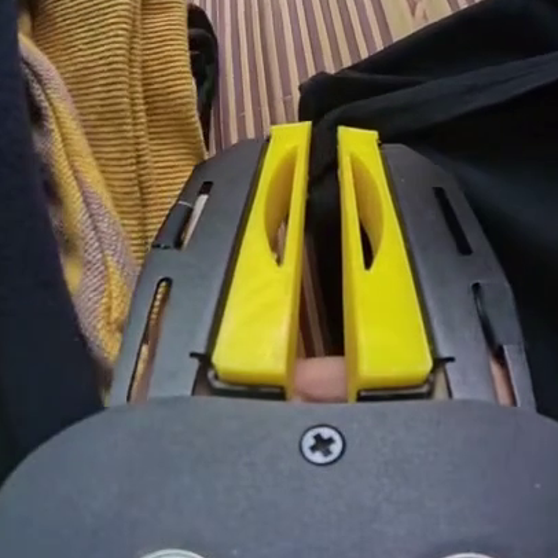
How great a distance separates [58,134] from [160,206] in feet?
0.139

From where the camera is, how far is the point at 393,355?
71 mm

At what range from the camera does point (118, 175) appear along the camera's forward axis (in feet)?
0.394

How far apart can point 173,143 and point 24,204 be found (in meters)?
0.054

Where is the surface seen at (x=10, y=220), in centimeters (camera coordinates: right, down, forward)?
(-7.2, -1.0, 9.1)

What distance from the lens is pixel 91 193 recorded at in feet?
0.374

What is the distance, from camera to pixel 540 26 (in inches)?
5.58

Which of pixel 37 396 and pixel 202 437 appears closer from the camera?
pixel 202 437

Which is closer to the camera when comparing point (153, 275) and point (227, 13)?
point (153, 275)

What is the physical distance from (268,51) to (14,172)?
0.647 ft

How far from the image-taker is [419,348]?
7.2 cm

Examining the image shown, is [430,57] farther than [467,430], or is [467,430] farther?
[430,57]

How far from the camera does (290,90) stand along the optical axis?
8.75 inches

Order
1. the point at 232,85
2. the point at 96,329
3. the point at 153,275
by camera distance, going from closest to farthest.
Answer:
the point at 153,275 → the point at 96,329 → the point at 232,85

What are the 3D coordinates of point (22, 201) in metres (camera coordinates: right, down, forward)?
(-0.072, -0.016, 0.095)

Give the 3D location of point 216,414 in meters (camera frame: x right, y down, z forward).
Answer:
(-0.010, 0.022, 0.061)

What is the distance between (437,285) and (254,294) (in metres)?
0.038

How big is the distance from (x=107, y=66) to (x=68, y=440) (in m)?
0.110

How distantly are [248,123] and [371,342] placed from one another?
19.9 centimetres

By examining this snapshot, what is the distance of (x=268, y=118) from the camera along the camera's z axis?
9.00 inches

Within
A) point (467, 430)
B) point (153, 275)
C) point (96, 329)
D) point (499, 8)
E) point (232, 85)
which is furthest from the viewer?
point (232, 85)

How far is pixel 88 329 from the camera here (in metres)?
0.107

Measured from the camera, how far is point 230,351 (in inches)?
2.92
